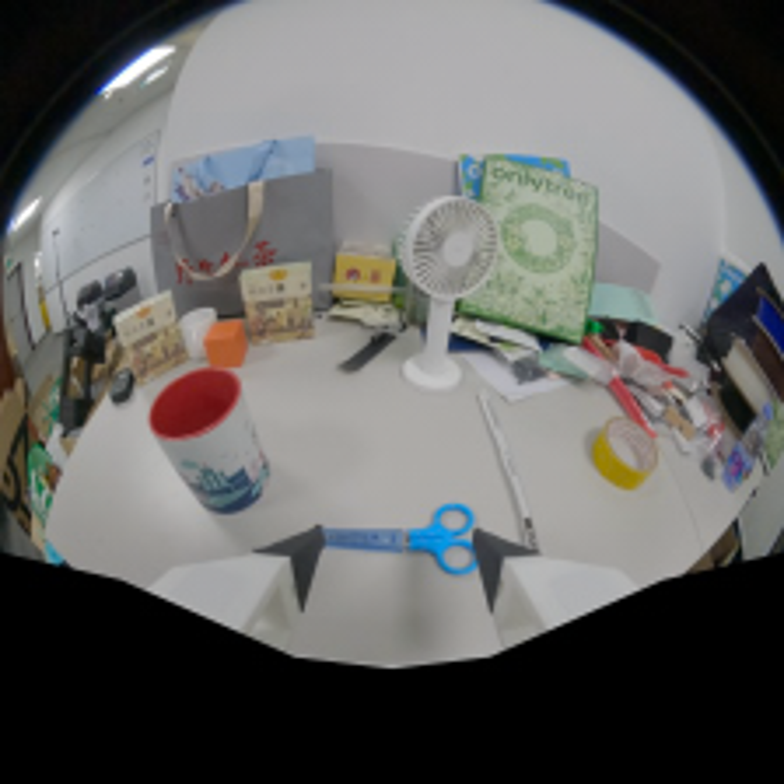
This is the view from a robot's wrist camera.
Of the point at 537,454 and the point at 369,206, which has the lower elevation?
the point at 537,454

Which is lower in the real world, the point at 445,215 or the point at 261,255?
the point at 261,255

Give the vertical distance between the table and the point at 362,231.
128 millimetres

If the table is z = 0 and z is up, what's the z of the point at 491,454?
0 millimetres

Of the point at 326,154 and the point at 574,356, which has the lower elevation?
the point at 574,356

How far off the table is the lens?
222 millimetres

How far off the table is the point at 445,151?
298 millimetres

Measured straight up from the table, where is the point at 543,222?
198 millimetres

